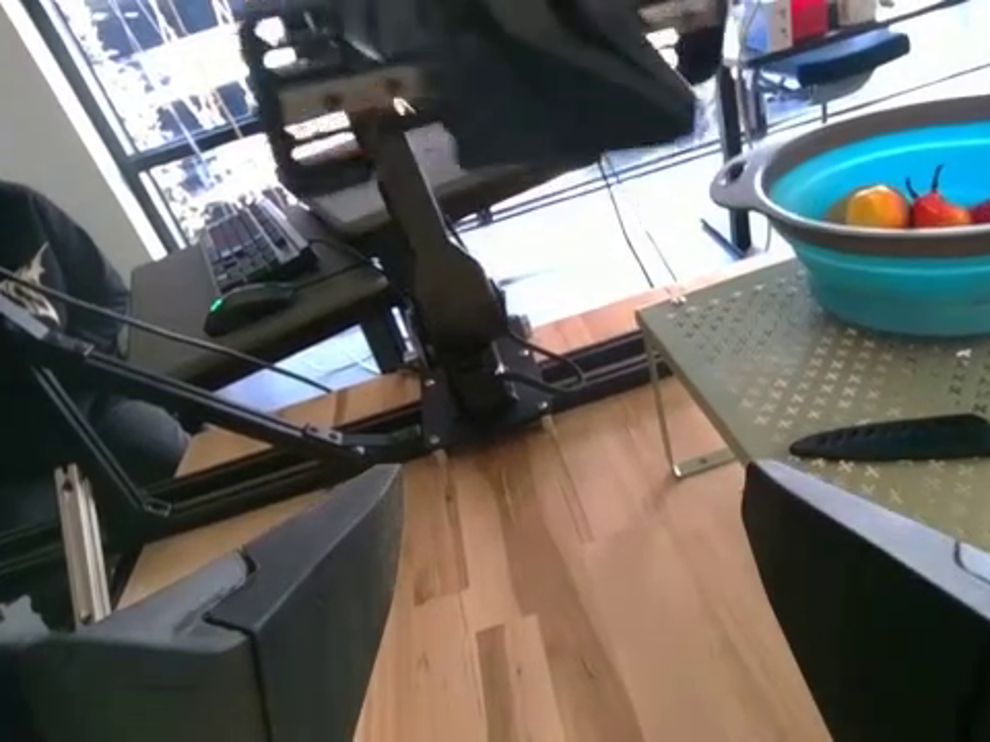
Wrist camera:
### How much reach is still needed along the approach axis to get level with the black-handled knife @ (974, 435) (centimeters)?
Around 16.3 centimeters.

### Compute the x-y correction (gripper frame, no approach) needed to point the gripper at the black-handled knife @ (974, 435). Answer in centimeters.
Right: 18.5 centimeters, then down: 7.2 centimeters.

